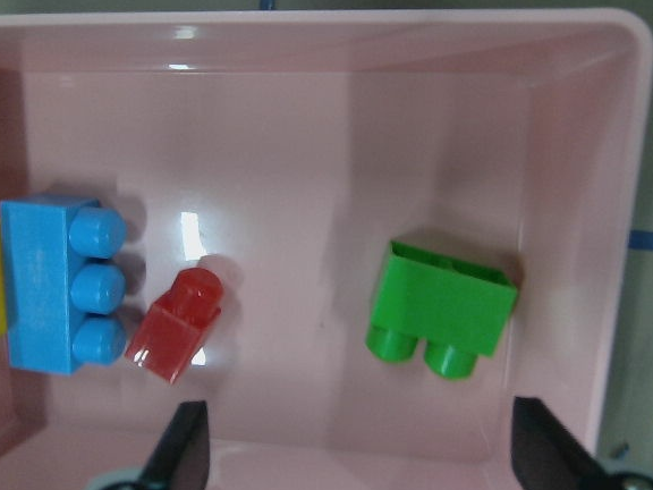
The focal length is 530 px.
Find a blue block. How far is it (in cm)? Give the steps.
Location: (58, 238)
Edges: (62, 196), (62, 373)
Size in the image = 373 - 196 = 177 px
Actual size ≈ 9.7 cm
Depth = focal length · actual size / size in the image = 530 · 9.7 / 177 = 29.0 cm
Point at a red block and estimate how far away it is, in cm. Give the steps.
Location: (178, 321)
Edges: (151, 370), (207, 270)
Size in the image = √((207 - 151)² + (370 - 270)²) = 115 px
Actual size ≈ 6.1 cm
Depth = focal length · actual size / size in the image = 530 · 6.1 / 115 = 28.1 cm
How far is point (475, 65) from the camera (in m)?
0.24
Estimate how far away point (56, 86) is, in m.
0.29
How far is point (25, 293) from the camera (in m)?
0.28
